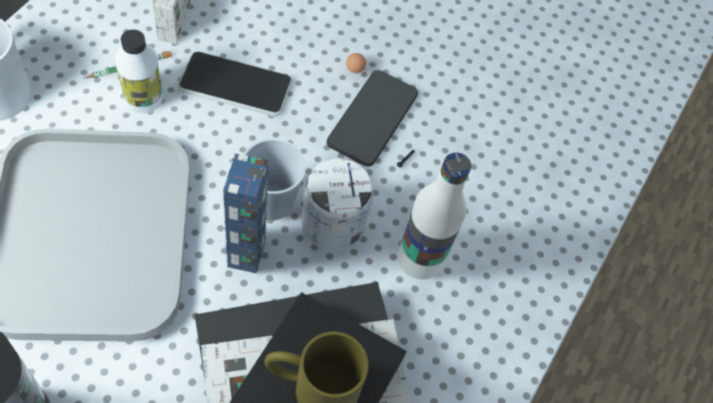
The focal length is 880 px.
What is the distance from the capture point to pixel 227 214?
970 mm

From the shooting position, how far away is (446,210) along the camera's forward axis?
97.4cm

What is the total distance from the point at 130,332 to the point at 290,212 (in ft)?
0.84

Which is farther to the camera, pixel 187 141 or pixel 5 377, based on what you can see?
pixel 187 141

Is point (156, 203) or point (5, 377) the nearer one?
point (5, 377)

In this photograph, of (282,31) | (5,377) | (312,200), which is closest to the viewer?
(5,377)

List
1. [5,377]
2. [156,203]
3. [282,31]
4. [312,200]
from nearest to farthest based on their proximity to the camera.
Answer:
1. [5,377]
2. [312,200]
3. [156,203]
4. [282,31]

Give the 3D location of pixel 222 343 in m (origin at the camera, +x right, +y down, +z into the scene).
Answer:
(-0.151, 0.161, 0.992)

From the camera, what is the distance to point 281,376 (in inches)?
36.60

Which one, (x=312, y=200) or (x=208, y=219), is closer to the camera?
(x=312, y=200)

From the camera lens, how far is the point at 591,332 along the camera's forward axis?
187.6 cm

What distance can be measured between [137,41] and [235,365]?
1.378 ft

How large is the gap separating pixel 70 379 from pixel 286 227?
0.32m

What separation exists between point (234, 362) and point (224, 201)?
7.26 inches

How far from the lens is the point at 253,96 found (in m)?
1.21

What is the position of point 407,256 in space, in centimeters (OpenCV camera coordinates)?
(6.3, 6.8, 108.2)

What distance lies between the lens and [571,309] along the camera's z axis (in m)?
1.11

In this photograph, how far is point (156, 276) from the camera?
107.4cm

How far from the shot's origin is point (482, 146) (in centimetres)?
122.2

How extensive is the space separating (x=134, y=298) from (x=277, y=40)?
0.44 m

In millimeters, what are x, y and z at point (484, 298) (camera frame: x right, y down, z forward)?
(162, 122, 1110)

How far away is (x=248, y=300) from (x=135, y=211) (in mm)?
188

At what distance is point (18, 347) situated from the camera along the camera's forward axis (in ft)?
3.34
